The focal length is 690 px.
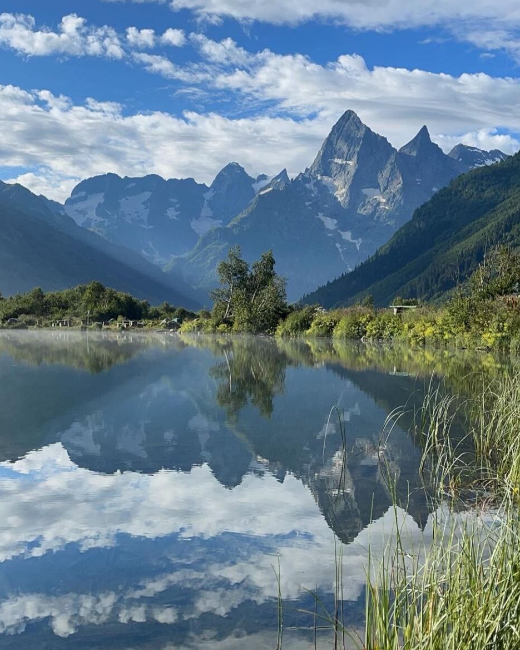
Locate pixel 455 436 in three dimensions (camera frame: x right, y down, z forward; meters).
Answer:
(4.17, 2.38, 14.76)

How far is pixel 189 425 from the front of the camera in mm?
17504

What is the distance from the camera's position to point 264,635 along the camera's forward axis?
6.19m

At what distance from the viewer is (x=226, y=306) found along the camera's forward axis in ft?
251

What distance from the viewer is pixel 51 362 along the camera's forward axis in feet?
120

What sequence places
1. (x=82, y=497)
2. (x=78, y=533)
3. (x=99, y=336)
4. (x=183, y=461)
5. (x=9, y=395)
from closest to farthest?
(x=78, y=533)
(x=82, y=497)
(x=183, y=461)
(x=9, y=395)
(x=99, y=336)

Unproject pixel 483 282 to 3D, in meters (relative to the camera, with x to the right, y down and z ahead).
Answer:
(15.10, -2.88, 46.85)

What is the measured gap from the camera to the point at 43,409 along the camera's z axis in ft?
65.3

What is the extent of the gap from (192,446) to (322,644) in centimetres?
906

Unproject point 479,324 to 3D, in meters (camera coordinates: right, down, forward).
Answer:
(13.17, -0.01, 41.51)

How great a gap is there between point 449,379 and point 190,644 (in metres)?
21.0

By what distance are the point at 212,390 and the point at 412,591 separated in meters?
20.0

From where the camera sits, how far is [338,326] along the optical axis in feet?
197

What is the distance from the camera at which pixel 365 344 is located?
50664 millimetres

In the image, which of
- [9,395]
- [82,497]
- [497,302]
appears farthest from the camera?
[497,302]

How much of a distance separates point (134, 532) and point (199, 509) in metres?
1.36

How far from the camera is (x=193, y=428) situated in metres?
17.0

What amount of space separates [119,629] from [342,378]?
21.9 meters

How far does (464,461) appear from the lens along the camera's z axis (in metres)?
12.6

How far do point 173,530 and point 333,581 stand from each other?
2.59 meters

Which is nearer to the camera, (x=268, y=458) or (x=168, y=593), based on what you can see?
(x=168, y=593)

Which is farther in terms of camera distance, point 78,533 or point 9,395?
point 9,395
